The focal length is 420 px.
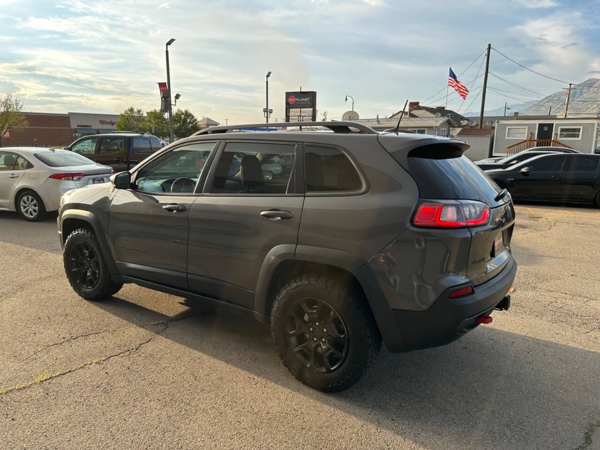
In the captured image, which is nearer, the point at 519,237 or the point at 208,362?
the point at 208,362

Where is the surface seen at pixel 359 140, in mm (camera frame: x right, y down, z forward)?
(399, -570, 2844)

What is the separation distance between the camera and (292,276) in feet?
9.95

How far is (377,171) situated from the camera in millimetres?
2695

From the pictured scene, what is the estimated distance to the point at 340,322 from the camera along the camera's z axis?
9.16ft

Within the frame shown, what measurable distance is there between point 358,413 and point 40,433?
6.26 ft

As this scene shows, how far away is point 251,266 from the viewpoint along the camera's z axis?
3.11 m

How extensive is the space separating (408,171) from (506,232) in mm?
1135

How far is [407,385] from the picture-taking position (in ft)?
10.00

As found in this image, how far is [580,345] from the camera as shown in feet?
11.8

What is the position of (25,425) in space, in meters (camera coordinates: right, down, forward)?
(-1.65, 1.20, 2.54)

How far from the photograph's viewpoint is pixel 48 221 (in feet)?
28.7

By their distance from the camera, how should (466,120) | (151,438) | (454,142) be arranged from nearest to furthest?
(151,438), (454,142), (466,120)

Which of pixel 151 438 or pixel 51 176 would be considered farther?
pixel 51 176

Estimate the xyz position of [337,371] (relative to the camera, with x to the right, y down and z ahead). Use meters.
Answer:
(0.25, 0.97, 2.80)

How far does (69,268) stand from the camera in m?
4.49

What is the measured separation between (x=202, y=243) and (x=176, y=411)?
1.24m

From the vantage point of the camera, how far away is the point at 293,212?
290 cm

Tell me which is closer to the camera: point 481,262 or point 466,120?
point 481,262

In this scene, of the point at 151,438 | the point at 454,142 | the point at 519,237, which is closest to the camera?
the point at 151,438

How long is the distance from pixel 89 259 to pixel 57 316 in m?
0.62

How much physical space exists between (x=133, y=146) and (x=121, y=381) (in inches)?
500

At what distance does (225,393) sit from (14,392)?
1420 millimetres
